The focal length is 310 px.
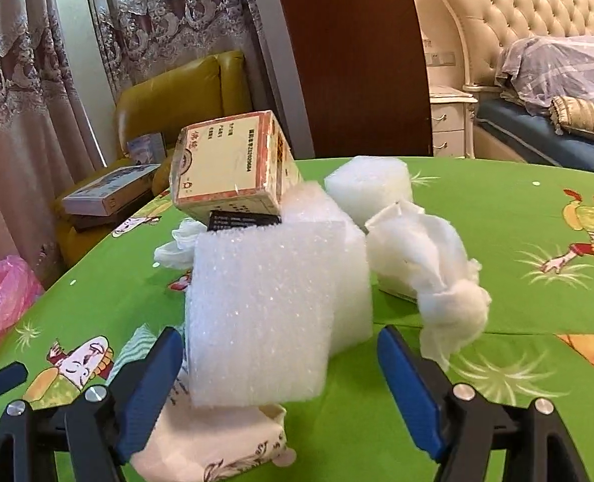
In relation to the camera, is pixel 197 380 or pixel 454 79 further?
pixel 454 79

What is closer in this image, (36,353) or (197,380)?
(197,380)

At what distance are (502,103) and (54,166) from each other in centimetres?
236.1

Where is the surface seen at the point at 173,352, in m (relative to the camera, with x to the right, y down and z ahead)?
(-0.044, 0.040, 0.100)

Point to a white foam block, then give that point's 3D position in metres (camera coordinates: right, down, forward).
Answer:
[266,308], at (-0.011, 0.024, 0.106)

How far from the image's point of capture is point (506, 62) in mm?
1046

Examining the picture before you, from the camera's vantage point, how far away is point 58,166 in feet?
4.049

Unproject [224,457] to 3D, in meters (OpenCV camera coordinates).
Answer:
(-0.030, 0.092, 0.105)

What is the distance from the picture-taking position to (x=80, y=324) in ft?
0.818

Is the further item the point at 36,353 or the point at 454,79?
the point at 454,79

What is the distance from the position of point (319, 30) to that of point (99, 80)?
165.6 centimetres

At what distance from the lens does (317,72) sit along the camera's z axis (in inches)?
22.72

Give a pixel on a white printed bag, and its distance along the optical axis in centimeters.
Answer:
(211, 447), 10.5 centimeters

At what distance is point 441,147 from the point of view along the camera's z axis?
1384 mm

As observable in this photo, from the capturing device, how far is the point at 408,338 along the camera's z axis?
0.172 metres

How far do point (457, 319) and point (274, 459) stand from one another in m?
0.113

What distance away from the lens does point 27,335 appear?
9.85 inches

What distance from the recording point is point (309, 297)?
0.108 m

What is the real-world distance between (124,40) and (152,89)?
597mm
